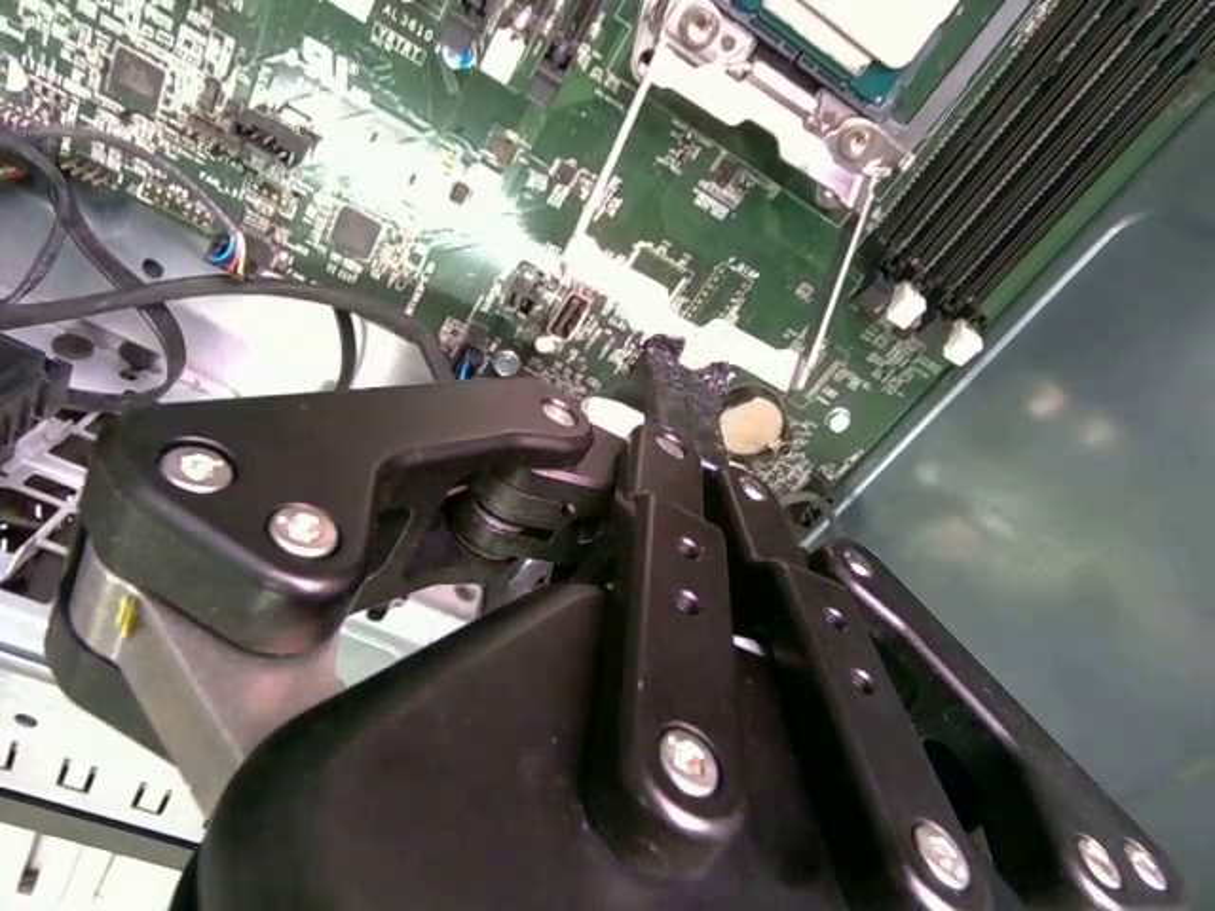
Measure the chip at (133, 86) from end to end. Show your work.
True size ≈ 1.3 cm
Edge pixels: (127, 108), (143, 58)
Size in the image = √((143 - 127)² + (108 - 58)²) = 52 px
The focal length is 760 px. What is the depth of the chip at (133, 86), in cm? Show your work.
Depth = focal length · true size / size in the image = 760 · 1.3 / 52 = 19.0 cm
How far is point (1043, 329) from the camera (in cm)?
19.7
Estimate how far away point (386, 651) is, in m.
0.166
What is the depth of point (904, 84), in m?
0.175
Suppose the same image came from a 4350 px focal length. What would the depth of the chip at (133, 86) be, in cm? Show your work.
Depth = focal length · true size / size in the image = 4350 · 1.3 / 52 = 108.8 cm
